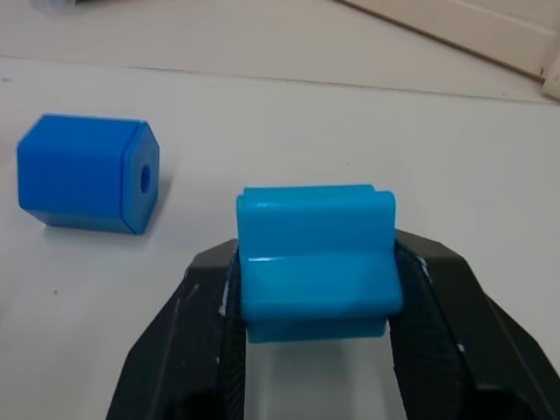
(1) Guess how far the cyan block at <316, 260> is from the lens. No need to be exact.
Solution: 0.08 metres
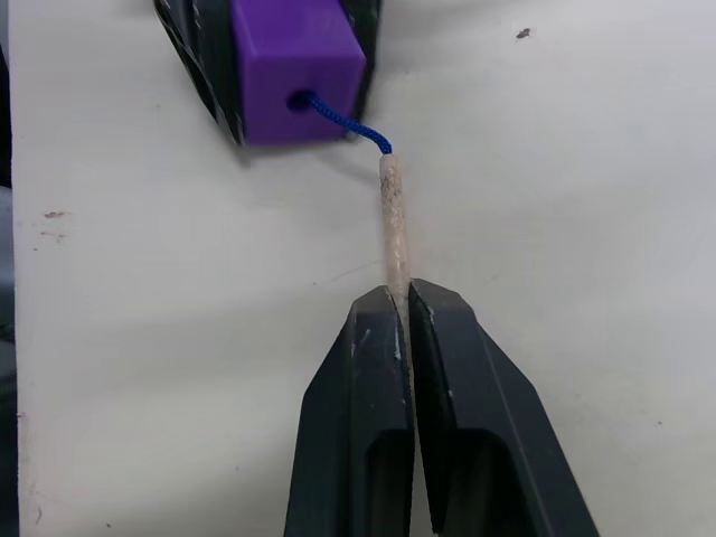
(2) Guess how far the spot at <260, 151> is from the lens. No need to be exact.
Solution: 0.13 metres
